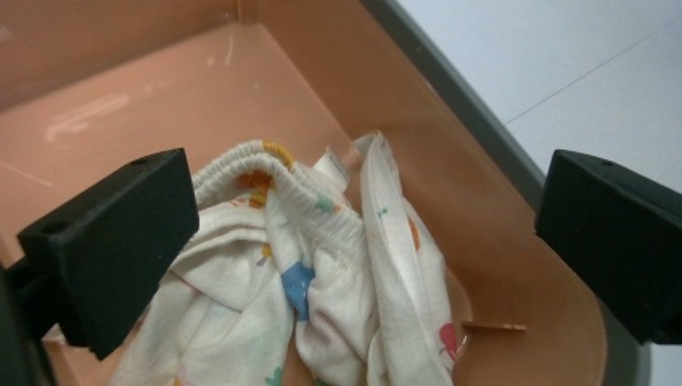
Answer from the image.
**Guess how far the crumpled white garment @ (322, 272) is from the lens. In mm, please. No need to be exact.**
155 mm

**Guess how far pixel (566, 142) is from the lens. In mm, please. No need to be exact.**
246 mm

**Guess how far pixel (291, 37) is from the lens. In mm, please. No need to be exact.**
210 mm

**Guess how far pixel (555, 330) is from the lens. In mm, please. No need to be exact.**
138 mm

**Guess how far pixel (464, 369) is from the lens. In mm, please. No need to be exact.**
170 mm

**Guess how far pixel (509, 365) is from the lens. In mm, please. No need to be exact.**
150 mm

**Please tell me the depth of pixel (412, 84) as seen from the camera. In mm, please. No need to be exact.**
148 mm

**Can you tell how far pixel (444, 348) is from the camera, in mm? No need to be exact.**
153 mm

